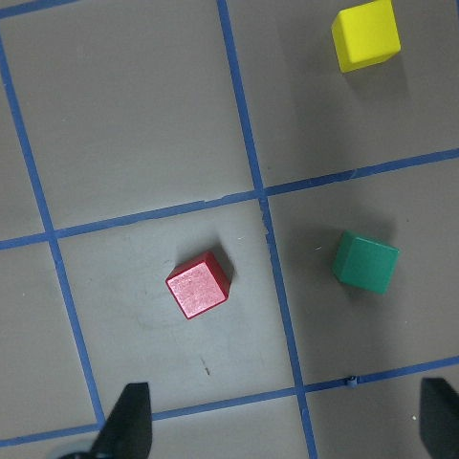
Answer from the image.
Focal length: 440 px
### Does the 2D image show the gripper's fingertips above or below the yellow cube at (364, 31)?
Below

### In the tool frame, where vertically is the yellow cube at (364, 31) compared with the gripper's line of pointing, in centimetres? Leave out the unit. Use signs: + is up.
21.5

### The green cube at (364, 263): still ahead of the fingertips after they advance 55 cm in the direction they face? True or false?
False

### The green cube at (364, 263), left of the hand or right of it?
right

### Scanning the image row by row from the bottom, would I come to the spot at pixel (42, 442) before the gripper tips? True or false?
True

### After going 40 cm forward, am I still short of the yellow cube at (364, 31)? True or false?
False

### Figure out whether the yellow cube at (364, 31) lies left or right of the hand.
right

